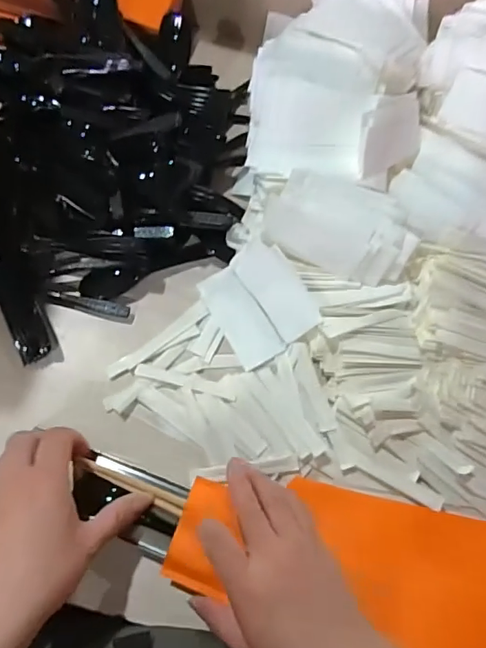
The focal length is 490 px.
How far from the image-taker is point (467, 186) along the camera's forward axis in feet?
1.548

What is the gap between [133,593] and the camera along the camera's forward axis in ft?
1.234

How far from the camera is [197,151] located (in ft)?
1.659

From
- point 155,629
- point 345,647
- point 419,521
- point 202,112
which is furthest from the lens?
point 202,112

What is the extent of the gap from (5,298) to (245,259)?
220 mm

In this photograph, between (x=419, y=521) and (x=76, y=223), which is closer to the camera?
(x=419, y=521)

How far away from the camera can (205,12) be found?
57.1cm

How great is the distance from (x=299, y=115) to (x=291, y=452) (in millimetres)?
304

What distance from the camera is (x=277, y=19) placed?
0.550 m

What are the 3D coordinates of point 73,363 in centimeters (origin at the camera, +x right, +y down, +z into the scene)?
(-15.4, 3.6, 43.6)

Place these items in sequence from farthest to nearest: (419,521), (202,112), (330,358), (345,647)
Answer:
(202,112)
(330,358)
(419,521)
(345,647)

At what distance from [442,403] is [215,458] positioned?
0.204 metres

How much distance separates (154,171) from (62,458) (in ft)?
0.924

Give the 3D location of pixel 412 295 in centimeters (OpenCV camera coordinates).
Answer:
(15.8, -2.7, 46.0)

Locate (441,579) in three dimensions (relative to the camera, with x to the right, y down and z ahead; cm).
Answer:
(15.5, 20.0, 38.6)

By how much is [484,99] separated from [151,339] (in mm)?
387

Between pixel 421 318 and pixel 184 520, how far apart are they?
0.898 feet

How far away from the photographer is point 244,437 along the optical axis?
418 millimetres

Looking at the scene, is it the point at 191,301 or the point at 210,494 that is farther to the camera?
the point at 191,301

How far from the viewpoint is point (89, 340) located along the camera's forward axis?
44.4 centimetres

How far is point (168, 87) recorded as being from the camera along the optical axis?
477 mm

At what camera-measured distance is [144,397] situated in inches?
16.63
